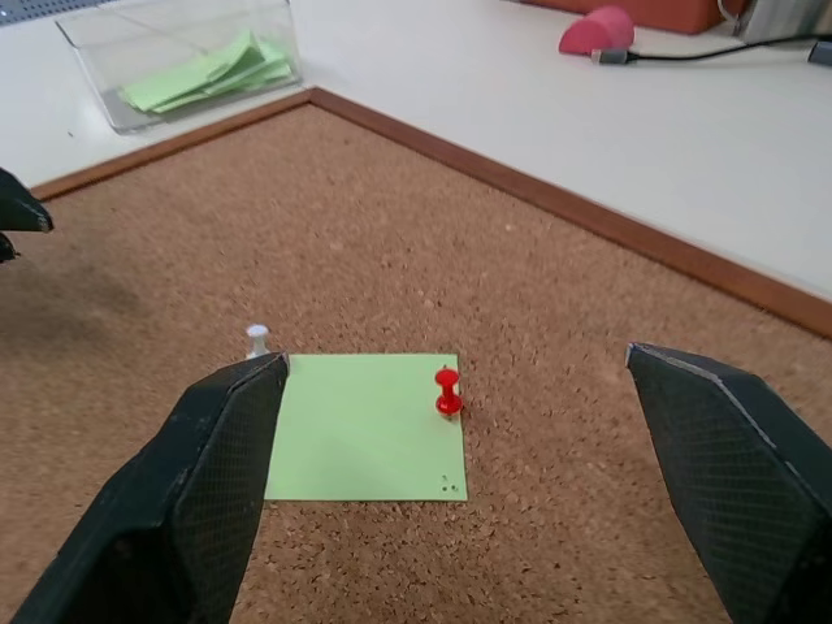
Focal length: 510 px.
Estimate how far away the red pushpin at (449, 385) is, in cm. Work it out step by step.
True size ≈ 1.5 cm
Endpoints: (449, 368), (449, 416)
Size in pixels = 416 − 368 = 48 px
Depth = focal length × true size / size in pixels = 510 × 1.5 / 48 = 15.9 cm
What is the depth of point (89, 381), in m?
0.170
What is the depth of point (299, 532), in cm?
13.1
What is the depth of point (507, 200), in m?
0.237
